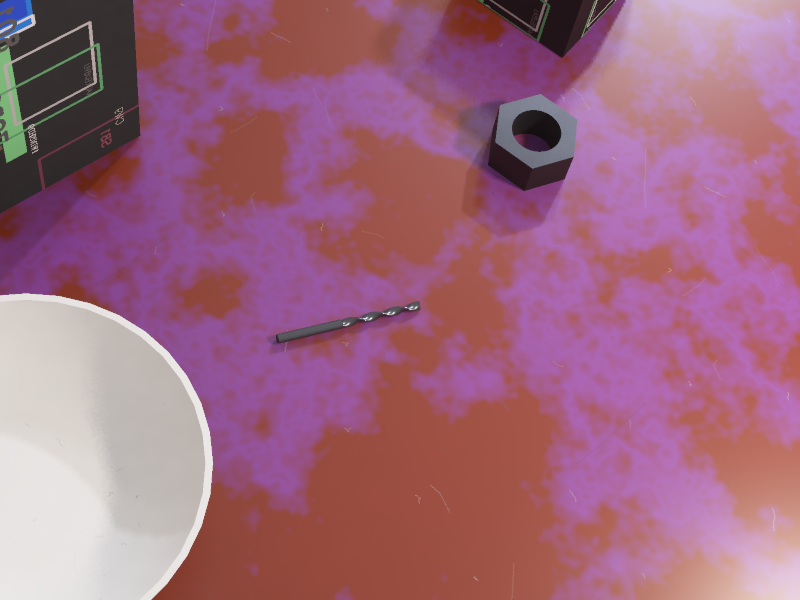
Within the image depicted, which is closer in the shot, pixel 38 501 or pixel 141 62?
pixel 38 501

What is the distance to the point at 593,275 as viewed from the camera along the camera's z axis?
706mm

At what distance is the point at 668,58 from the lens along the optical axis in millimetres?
773

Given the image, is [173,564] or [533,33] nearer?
[173,564]

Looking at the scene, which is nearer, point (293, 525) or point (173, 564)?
point (173, 564)

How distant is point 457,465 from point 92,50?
0.238 m

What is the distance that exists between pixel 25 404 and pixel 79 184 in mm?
116

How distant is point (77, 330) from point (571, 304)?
228 mm

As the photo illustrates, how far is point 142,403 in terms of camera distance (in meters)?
0.630

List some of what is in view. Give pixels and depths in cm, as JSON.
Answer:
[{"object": "nut", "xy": [541, 125], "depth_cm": 73.1}]

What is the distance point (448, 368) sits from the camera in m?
0.673

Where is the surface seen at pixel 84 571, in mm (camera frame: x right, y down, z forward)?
(-129, 111, 604)

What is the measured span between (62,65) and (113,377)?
13.4 centimetres

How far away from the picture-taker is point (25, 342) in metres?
0.634

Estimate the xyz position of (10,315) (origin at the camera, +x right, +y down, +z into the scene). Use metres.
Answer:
(-0.165, 0.007, 0.628)

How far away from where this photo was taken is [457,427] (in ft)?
2.164

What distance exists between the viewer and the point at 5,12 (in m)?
0.573

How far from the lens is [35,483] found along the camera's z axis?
24.39 inches
